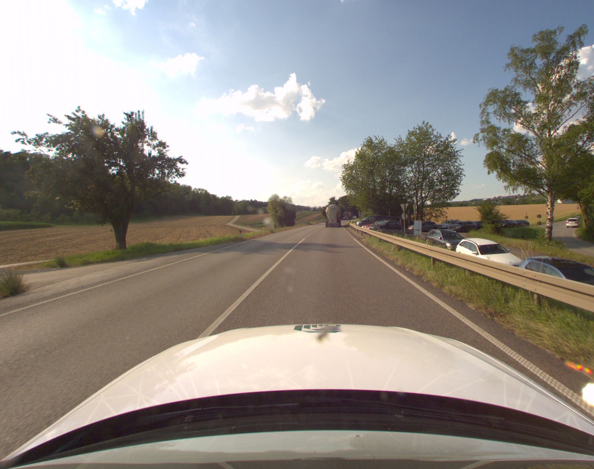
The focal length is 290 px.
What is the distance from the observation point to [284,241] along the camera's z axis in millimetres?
20006

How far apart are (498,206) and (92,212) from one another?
1570 inches

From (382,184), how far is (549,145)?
836 inches

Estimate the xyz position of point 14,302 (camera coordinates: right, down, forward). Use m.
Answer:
(-5.55, 1.31, 6.10)

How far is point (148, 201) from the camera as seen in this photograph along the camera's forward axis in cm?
2131

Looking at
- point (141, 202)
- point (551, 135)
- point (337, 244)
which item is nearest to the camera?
point (337, 244)

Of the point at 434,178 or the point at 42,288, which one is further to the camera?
the point at 434,178

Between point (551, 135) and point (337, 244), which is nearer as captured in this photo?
point (337, 244)

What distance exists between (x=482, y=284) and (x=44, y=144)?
28.5 m

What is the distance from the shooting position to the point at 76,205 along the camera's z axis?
2217cm

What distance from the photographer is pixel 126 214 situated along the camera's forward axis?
24.1 metres

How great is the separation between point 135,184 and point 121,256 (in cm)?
787

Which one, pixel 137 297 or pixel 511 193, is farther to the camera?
pixel 511 193

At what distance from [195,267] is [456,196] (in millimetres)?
37829

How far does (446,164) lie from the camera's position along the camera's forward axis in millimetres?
38835

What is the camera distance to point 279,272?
324 inches

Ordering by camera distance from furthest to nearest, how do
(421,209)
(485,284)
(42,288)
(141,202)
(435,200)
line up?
(421,209)
(435,200)
(141,202)
(42,288)
(485,284)

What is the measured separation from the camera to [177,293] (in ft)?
20.3

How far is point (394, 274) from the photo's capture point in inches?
302

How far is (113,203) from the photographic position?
21976 mm

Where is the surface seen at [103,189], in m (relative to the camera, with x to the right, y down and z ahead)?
(-14.55, -3.40, 22.43)

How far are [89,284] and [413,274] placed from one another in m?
8.28

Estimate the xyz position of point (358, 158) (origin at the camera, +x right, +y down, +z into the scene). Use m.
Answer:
(9.06, -10.84, 40.25)
